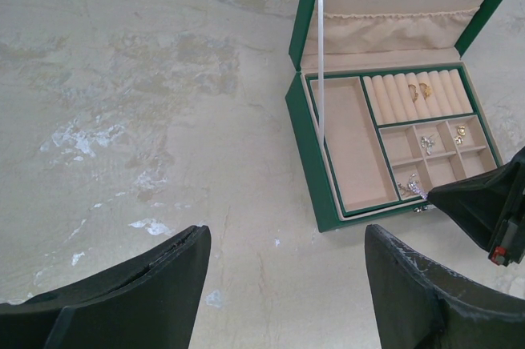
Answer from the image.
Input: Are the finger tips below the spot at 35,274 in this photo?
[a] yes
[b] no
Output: b
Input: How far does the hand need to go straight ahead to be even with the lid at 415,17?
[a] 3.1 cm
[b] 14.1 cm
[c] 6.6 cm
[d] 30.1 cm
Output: d
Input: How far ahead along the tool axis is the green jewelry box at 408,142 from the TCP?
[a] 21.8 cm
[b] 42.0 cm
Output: a
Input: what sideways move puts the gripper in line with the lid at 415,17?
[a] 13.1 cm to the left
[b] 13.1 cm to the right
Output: b
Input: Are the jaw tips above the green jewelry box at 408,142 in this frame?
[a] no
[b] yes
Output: a
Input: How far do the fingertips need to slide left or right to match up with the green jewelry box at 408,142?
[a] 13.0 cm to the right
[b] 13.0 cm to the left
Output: a
